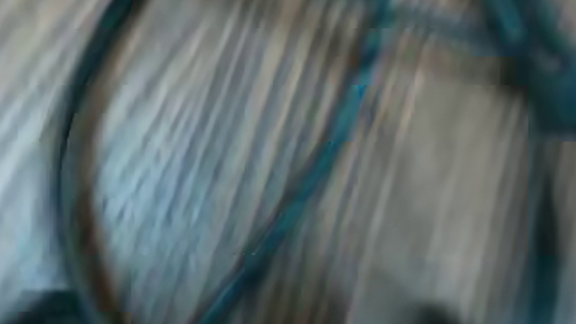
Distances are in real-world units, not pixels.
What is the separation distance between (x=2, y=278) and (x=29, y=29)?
54 mm

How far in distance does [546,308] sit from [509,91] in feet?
0.155

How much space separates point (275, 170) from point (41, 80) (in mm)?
54

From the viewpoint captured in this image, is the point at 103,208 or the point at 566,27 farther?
the point at 566,27

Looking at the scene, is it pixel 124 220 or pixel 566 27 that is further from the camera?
pixel 566 27

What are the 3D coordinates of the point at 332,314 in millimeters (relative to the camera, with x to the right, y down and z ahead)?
(9, 30, 118)

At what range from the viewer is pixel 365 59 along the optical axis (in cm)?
13.1

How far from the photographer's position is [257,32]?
0.129 meters

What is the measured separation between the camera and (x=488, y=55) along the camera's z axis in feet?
0.443

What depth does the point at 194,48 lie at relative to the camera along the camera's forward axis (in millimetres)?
126

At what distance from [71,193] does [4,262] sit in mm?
18

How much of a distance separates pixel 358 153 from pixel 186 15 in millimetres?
49

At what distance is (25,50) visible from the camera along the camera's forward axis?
4.76 inches

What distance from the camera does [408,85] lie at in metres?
0.131

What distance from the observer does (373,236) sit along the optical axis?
0.123 meters

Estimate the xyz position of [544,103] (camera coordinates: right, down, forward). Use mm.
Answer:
(58, -14, 134)

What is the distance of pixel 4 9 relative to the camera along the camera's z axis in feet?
0.401

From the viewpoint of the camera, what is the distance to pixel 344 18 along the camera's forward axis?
0.132 metres

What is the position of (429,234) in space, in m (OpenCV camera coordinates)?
(0.029, 0.015, 0.124)
